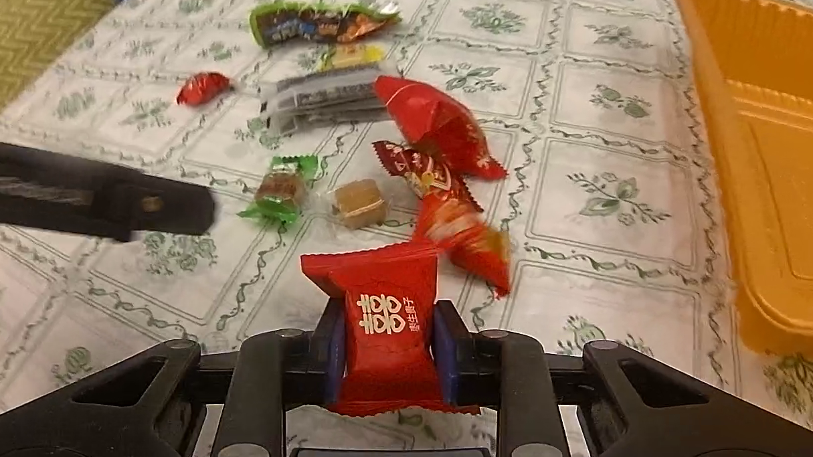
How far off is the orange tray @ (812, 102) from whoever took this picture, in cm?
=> The camera is 26.9 centimetres from the orange tray @ (812, 102).
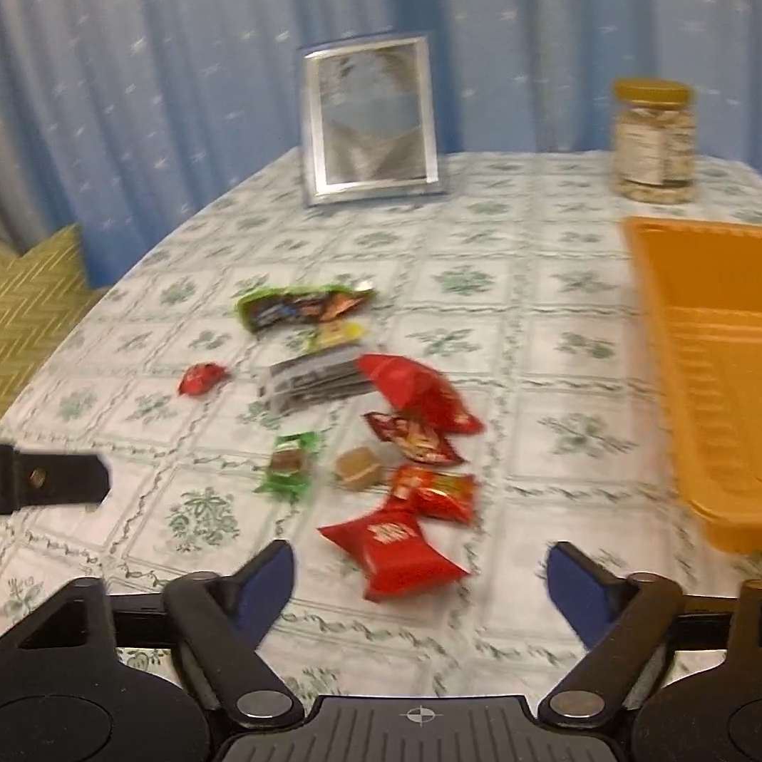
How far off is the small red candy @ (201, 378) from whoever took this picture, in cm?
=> The camera is 36.6 centimetres from the small red candy @ (201, 378).
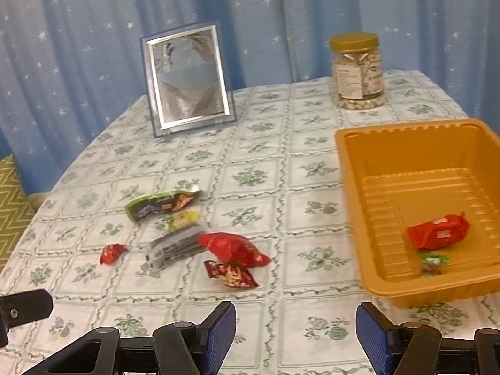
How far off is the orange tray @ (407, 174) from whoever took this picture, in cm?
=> The camera is 46.2 centimetres from the orange tray @ (407, 174).
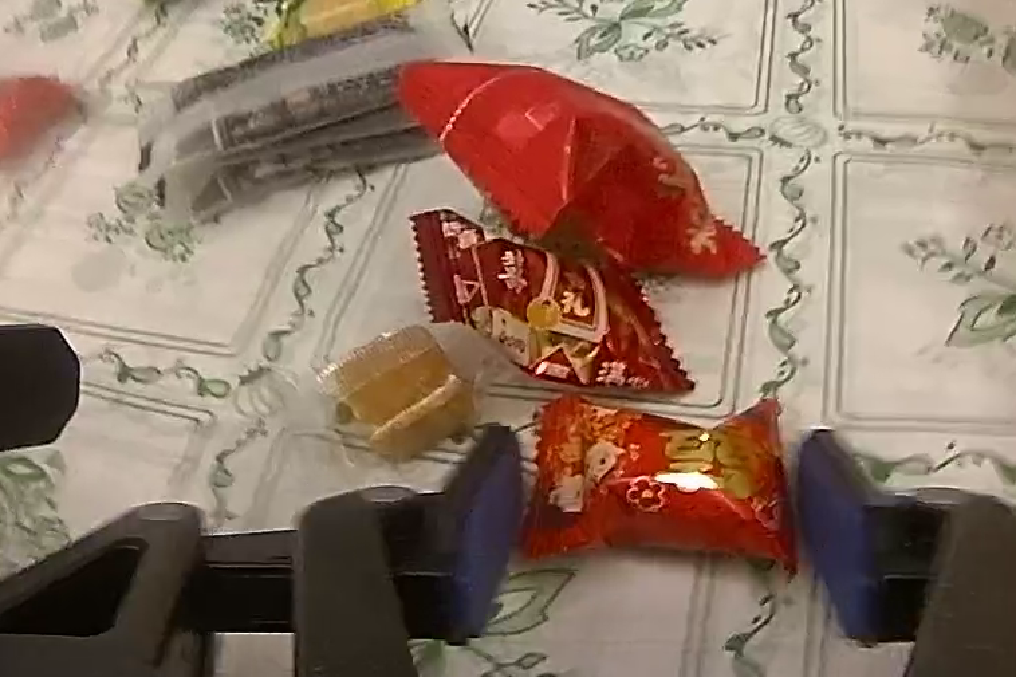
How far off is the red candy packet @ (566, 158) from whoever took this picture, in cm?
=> The camera is 16.9 centimetres from the red candy packet @ (566, 158).
